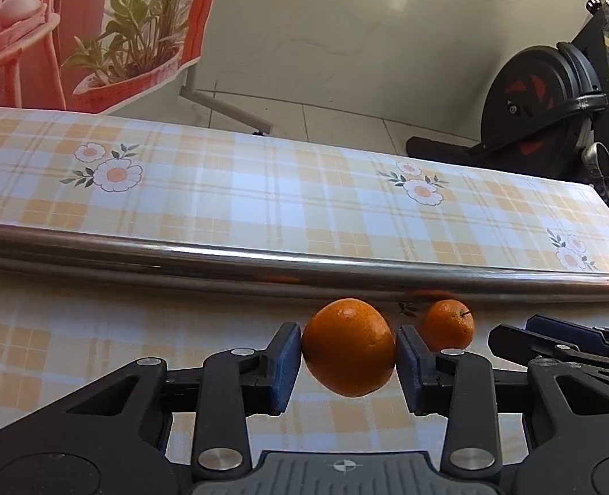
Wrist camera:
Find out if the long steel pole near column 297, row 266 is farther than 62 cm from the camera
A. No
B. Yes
A

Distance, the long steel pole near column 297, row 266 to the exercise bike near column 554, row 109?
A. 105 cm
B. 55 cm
A

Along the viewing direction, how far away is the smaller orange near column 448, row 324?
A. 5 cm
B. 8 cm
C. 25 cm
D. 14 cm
C

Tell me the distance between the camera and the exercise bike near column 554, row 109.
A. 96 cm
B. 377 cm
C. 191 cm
A

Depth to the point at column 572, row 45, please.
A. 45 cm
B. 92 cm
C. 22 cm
B

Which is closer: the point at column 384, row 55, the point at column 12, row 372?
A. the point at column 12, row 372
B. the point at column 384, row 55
A

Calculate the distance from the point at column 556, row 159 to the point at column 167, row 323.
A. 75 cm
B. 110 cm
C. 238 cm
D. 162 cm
B

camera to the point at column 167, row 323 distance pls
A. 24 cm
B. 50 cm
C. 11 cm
A

